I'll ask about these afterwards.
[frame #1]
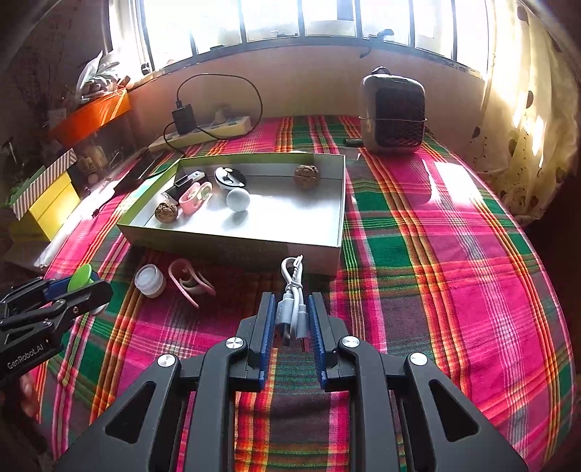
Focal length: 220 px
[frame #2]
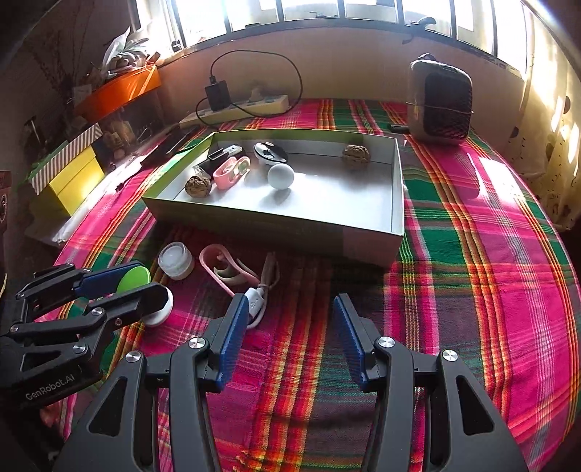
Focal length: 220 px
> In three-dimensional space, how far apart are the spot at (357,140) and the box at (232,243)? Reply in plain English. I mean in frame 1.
The distance is about 0.305 m.
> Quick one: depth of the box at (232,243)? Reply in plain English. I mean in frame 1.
It's 0.172 m away.
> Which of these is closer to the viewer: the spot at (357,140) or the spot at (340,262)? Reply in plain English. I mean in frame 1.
The spot at (340,262) is in front.
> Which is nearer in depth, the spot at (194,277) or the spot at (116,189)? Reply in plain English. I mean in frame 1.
Looks like the spot at (194,277).
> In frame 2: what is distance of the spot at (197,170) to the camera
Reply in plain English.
It's about 0.238 m away.
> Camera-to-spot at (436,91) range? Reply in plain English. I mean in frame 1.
The depth is 0.394 m.
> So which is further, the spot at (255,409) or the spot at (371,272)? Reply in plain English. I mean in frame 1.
The spot at (371,272) sits farther back.
